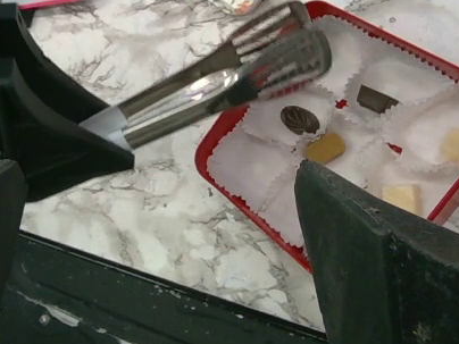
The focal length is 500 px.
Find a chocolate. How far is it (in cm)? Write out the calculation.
Position in the image: (300, 120)
Edges: (281, 120), (318, 120)
Size in pixels = 318 - 281 = 37 px
Physical size ~ 3.3 cm
Distance from the camera = focal length * physical size / size in pixels = 500 * 3.3 / 37 = 44.6 cm
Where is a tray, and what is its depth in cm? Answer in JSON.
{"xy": [453, 100], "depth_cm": 38.2}
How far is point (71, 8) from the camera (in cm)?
67.7
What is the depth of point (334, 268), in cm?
11.3
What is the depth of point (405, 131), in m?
0.395
